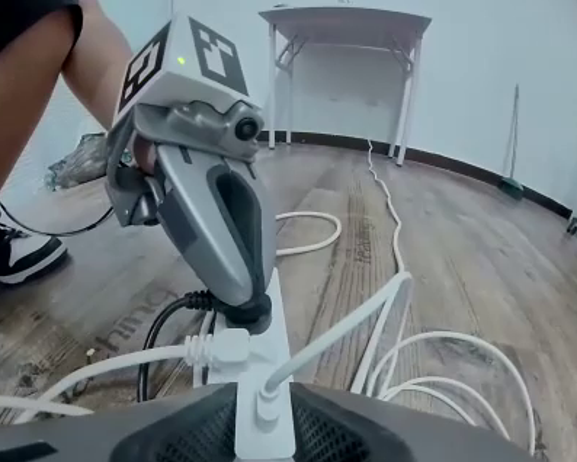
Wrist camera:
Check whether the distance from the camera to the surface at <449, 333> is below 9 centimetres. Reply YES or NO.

NO.

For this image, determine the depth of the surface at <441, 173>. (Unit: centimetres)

129.5

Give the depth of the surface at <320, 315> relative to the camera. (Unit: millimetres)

212

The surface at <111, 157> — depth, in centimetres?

12.2

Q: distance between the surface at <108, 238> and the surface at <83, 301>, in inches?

7.1

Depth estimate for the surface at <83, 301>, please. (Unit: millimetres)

199

